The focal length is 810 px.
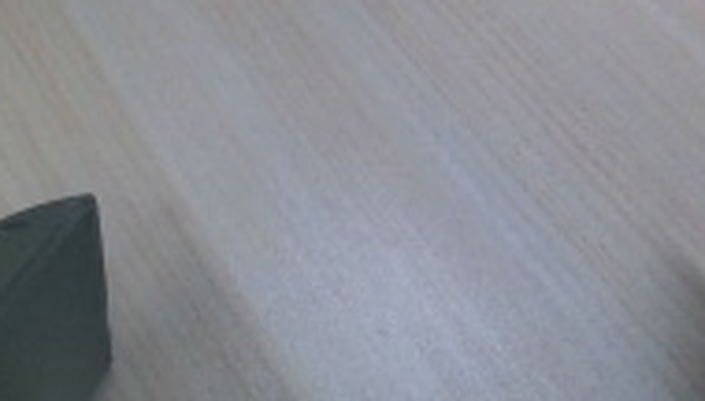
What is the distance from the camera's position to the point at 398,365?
4.00 inches

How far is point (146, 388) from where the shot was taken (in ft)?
0.330

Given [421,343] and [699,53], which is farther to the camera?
[699,53]

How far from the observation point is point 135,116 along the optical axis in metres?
0.120

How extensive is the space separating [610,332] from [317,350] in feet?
0.123

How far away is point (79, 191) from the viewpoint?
11.4 centimetres

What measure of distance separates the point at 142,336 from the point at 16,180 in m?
0.031

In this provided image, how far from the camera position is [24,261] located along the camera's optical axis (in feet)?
0.237

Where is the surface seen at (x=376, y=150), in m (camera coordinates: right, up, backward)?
(0.004, 0.007, -0.117)

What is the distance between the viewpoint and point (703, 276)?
0.107 m

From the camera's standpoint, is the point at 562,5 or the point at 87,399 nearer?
the point at 87,399

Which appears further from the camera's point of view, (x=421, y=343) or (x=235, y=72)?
(x=235, y=72)

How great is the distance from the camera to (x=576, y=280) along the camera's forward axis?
107 mm

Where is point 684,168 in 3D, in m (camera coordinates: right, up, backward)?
(0.048, 0.005, -0.115)

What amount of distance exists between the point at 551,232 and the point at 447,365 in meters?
0.024

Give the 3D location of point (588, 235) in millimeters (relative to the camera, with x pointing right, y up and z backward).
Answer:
(32, -5, -110)

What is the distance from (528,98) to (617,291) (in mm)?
32

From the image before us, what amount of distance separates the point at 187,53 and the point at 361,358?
0.056 metres

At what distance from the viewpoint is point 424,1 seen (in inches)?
5.14

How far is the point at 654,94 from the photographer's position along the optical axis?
121 mm

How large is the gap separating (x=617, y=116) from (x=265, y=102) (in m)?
0.053
